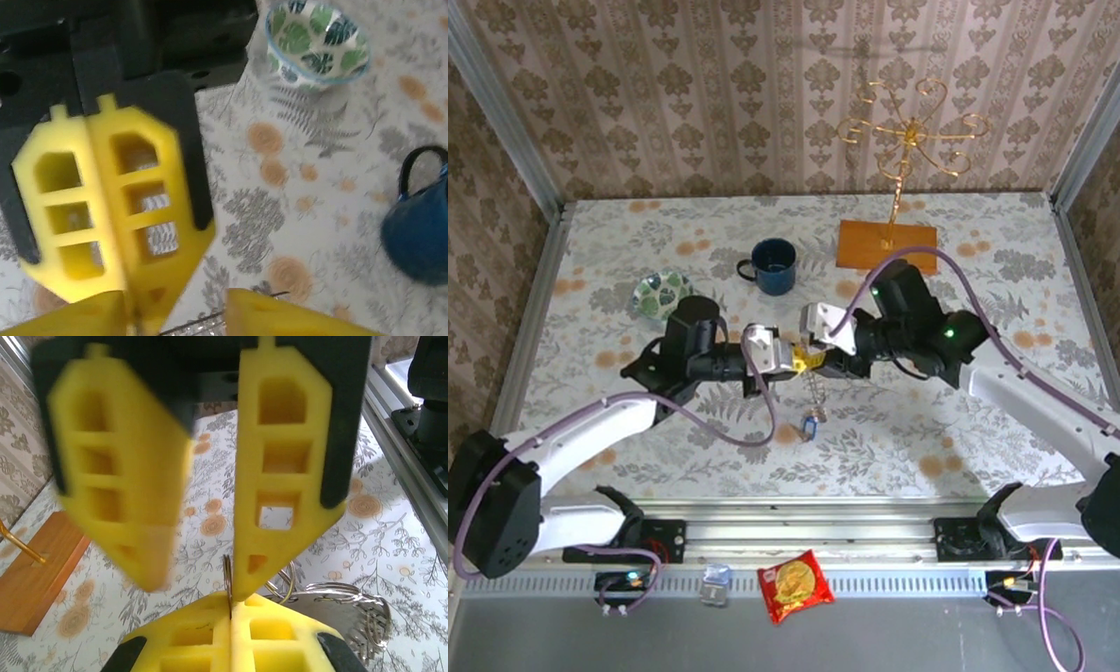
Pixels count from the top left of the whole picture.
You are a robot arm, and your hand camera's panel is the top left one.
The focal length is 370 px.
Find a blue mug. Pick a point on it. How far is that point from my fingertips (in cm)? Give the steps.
Where the fingertips would meet: pixel (176, 306), depth ≈ 9.3 cm
Blue mug: pixel (433, 229), depth ≈ 29.6 cm
Forward = object depth - fingertip depth = 29.6 - 9.3 = 20.3 cm
Right of the fingertips ≈ 21.2 cm
Down from the fingertips ≈ 1.6 cm
Distance = √(forward² + right² + down²) = √(20.3² + 21.2² + 1.6²) = 29.4 cm
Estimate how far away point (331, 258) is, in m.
0.341
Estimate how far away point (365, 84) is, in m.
0.462
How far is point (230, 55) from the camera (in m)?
0.123
